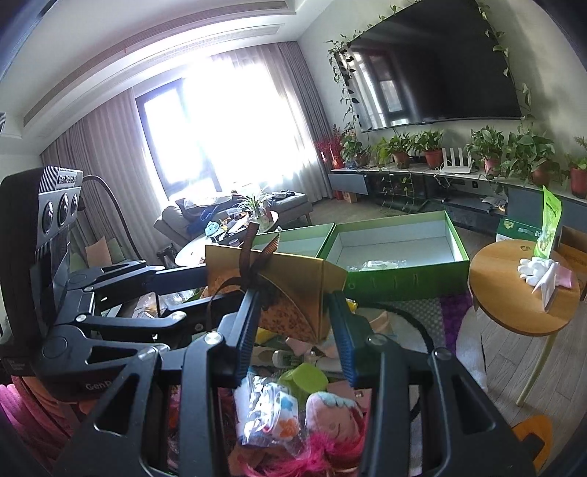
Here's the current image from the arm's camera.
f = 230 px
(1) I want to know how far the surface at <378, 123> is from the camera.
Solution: approx. 1.85 meters
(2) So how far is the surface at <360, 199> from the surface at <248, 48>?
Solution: approx. 2.56 meters
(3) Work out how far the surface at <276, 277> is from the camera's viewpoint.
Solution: approx. 0.13 meters
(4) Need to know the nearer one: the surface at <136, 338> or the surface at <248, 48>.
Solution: the surface at <136, 338>
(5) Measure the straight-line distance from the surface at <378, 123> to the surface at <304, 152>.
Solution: approx. 1.16 meters
